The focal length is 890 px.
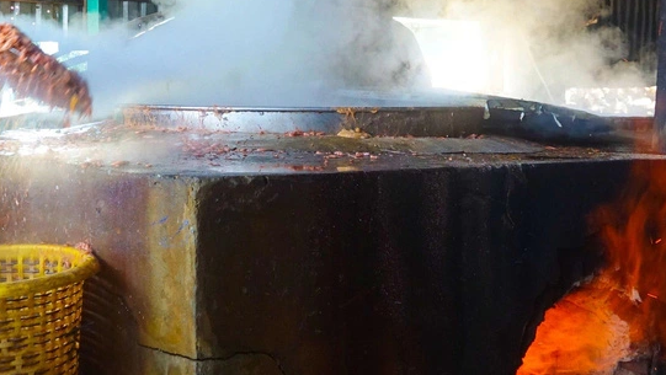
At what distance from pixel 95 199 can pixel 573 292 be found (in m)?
2.41

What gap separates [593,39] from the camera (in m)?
13.1

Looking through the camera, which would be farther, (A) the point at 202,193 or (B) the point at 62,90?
(B) the point at 62,90

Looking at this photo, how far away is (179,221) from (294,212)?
434mm

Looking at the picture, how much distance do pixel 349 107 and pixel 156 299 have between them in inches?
73.2

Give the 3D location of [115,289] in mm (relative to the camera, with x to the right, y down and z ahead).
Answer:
(-795, 373, 3220)

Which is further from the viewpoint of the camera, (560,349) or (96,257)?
(560,349)

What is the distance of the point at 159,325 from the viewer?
3.05 meters

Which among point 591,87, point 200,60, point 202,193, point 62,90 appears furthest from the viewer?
point 591,87

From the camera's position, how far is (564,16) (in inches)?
496

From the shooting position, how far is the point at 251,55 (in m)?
6.48

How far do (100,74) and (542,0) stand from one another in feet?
26.0

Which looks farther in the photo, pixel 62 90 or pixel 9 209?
pixel 62 90

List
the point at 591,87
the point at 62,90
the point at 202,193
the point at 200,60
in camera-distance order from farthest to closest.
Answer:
1. the point at 591,87
2. the point at 200,60
3. the point at 62,90
4. the point at 202,193

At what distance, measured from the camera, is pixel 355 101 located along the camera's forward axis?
18.4ft

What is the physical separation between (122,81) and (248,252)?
123 inches

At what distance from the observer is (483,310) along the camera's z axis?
3876mm

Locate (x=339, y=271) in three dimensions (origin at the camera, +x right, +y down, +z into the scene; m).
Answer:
(0.01, 0.30, 3.33)

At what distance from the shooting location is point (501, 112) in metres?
5.35

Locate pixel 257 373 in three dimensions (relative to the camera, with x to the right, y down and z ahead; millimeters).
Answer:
(-264, 634, 3116)

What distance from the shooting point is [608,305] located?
479 cm

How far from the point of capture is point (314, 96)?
593 cm

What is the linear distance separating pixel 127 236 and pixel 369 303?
0.95 meters
